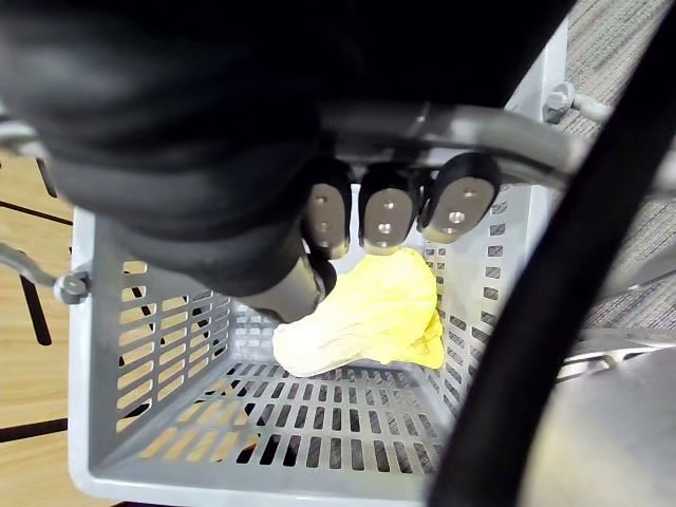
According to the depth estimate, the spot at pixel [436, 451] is 23.5 cm from the camera.
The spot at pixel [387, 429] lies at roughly 26.0 cm from the camera.
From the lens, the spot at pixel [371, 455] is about 22.9 cm away.
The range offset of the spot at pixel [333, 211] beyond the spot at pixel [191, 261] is 2.3 cm.
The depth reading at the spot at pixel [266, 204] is 6.0 cm.
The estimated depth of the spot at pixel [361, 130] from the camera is 6.7 cm.
